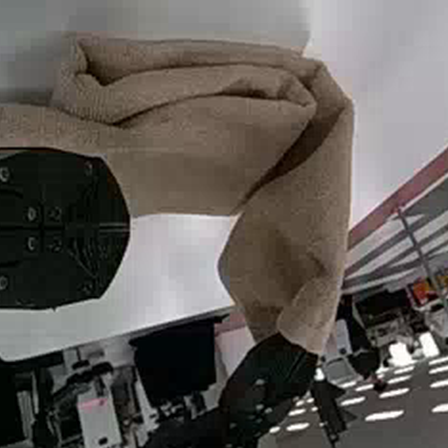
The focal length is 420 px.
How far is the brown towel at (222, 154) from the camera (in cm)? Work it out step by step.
Physical span ≈ 23.1 cm
Endpoints: (71, 48), (346, 242)
Span in the image = √((346 - 71)² + (242 - 48)²) = 337 px
Depth = focal length × physical span / span in the image = 420 × 23.1 / 337 = 28.8 cm
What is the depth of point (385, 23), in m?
0.299
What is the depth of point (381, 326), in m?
8.425
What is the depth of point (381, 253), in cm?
518.1
